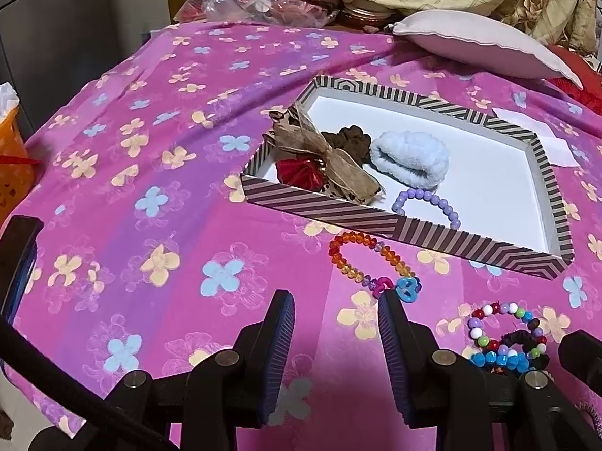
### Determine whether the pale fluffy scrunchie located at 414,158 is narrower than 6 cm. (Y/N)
N

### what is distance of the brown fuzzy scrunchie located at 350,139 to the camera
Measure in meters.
That's 0.33 m.

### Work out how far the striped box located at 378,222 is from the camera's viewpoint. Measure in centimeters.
Estimated at 27 cm.

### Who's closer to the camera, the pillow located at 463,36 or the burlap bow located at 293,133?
The burlap bow, I think.

